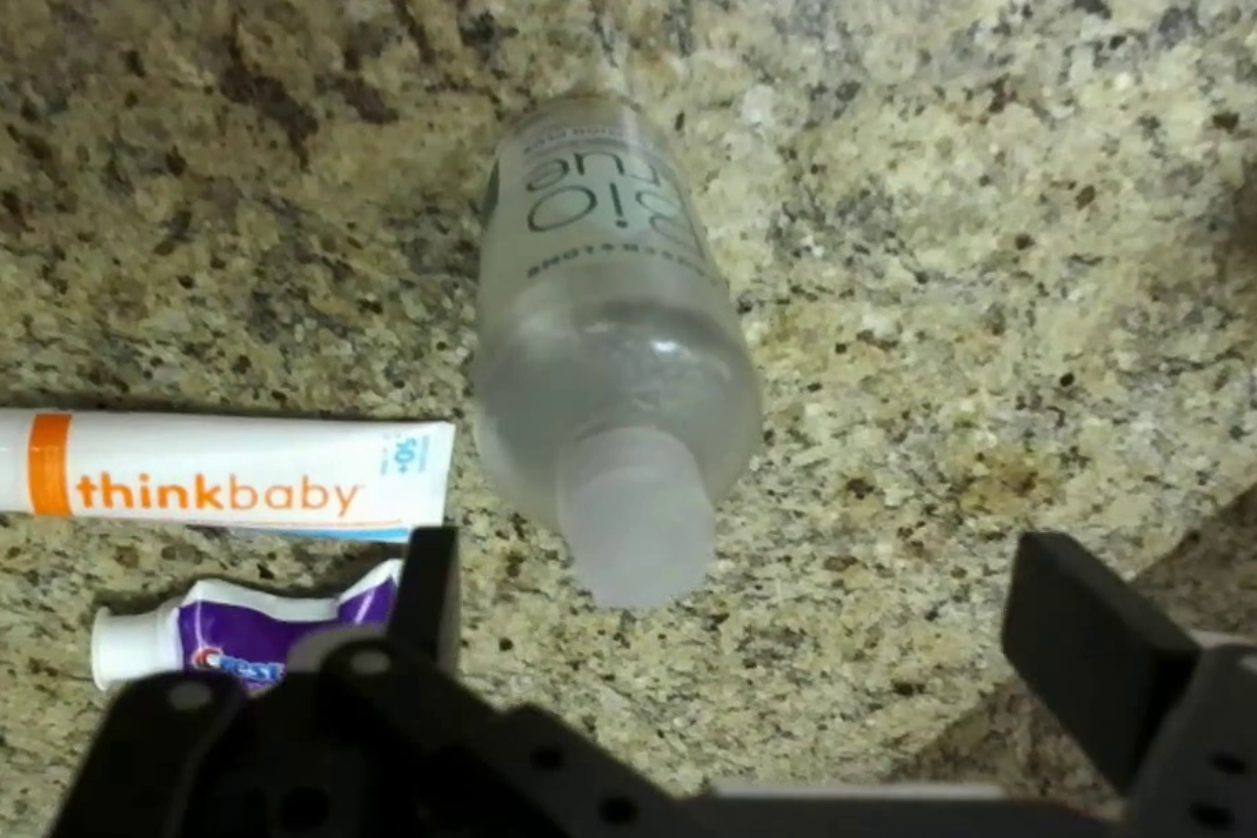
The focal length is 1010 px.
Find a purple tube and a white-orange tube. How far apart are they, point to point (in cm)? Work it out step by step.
Purple tube: pixel (240, 633), depth ~ 37.8 cm
White-orange tube: pixel (195, 480), depth ~ 32.9 cm
Gap in the image plane ~ 5.9 cm
Depth gap = 37.8 - 32.9 = 4.9 cm
Total distance = sqrt(gap in the image plane**2 + depth gap**2) = sqrt(5.9**2 + 4.9**2) = 7.7 cm
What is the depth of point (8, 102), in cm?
28.0
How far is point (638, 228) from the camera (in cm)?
20.9
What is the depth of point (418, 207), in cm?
30.1
